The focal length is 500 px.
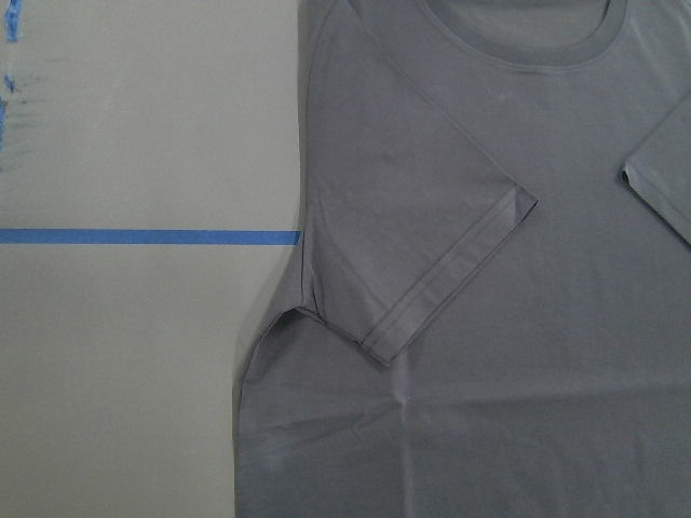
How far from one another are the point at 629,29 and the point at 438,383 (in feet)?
1.150

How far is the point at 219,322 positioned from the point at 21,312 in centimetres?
12.3

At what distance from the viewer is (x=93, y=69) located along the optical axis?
0.360 m

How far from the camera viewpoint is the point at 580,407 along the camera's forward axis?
34.8 cm

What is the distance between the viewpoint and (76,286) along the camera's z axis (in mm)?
324

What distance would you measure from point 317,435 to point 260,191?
0.558 ft

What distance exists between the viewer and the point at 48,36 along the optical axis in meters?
0.362

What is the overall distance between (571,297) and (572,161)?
4.30 inches

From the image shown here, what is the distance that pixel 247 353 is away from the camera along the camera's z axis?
1.077 feet

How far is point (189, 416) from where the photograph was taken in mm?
315

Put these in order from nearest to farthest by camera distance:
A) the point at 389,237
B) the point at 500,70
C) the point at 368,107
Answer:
the point at 389,237, the point at 368,107, the point at 500,70

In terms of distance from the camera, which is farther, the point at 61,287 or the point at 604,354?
the point at 604,354

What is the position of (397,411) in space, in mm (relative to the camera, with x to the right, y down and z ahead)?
(34, 99, 331)

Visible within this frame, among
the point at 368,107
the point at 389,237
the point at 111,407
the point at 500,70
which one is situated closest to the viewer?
the point at 111,407

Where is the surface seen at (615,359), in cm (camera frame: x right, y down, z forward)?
(19.3, 7.0, 36.0)

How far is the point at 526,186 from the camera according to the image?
0.383 meters

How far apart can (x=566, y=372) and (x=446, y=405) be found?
91 millimetres

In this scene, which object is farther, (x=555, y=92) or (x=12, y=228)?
(x=555, y=92)

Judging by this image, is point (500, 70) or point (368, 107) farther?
point (500, 70)

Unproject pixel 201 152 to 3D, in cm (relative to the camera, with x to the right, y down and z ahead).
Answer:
(-10.3, -7.8, 35.7)

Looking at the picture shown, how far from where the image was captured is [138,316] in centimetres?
32.5

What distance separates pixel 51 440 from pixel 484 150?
0.354 metres

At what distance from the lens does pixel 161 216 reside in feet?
1.122
